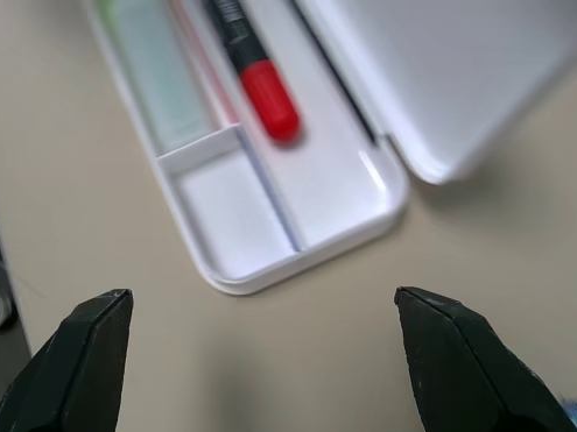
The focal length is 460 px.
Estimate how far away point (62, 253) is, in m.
0.20
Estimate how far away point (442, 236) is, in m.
0.18
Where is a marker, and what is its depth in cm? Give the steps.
Pixel: (266, 92)
Opposite edges: (239, 75), (270, 60)
Size in the image = sqrt((270 - 239)**2 + (75 - 60)**2) = 34 px
Actual size ~ 1.4 cm
Distance = focal length * actual size / size in the image = 460 * 1.4 / 34 = 18.9 cm
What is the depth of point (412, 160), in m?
0.17
